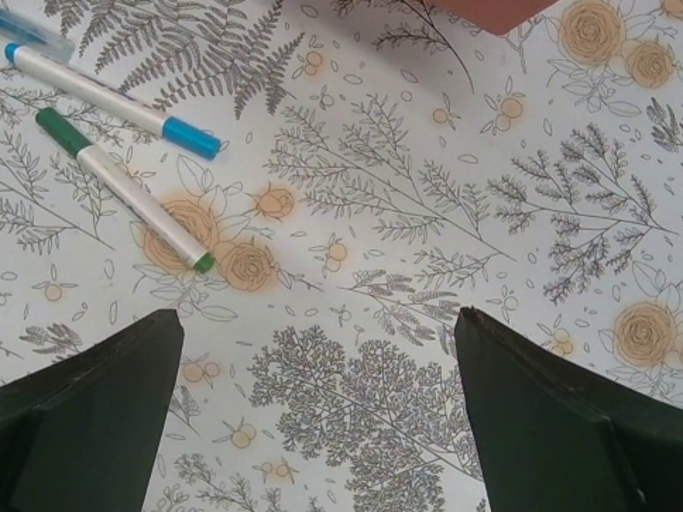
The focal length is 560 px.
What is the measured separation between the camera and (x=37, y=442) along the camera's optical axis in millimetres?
75

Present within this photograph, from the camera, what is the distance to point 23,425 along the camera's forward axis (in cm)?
7.3

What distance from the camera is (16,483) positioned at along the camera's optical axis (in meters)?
0.070

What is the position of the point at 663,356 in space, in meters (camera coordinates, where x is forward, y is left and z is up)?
(0.340, -0.195, -0.061)

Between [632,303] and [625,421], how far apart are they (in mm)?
292

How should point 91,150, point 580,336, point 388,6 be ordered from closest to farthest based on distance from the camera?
point 91,150 → point 388,6 → point 580,336

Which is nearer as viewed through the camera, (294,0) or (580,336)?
(294,0)

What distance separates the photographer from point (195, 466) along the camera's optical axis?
0.315 m

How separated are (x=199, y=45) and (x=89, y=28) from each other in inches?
2.39

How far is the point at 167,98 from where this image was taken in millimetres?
303

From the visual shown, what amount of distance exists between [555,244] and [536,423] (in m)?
0.253

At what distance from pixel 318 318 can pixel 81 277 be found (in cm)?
13.5

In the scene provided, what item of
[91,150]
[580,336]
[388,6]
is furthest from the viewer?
[580,336]

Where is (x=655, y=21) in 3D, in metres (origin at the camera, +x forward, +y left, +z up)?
(0.329, -0.185, 0.138)

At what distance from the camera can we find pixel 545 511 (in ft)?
0.308

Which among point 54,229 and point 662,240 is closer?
point 54,229

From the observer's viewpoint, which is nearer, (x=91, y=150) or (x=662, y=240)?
(x=91, y=150)

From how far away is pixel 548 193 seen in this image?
32.7 centimetres

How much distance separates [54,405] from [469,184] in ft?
0.904

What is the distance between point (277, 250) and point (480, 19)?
0.515ft

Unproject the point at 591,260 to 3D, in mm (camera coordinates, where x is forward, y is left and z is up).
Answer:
(332, -148, -2)

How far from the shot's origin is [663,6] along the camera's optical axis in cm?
32.9

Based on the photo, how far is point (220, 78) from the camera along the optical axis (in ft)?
1.002
